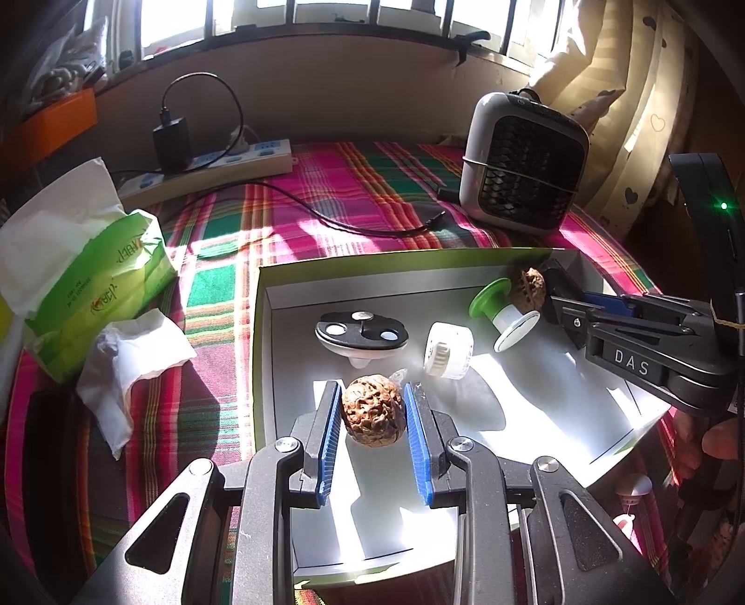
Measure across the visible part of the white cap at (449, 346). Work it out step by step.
Physical size ~ 2.6 cm
Edge pixels: (444, 378), (453, 325)
Size in pixels = sqrt((453 - 444)**2 + (378 - 325)**2) = 54 px
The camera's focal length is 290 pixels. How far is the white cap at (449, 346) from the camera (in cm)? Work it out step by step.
Depth = focal length * physical size / size in pixels = 290 * 2.6 / 54 = 14.0 cm
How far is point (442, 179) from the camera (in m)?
0.323
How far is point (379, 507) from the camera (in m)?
0.104
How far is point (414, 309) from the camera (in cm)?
17.5
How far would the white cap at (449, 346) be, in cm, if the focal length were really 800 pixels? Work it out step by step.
Depth = focal length * physical size / size in pixels = 800 * 2.6 / 54 = 38.5 cm
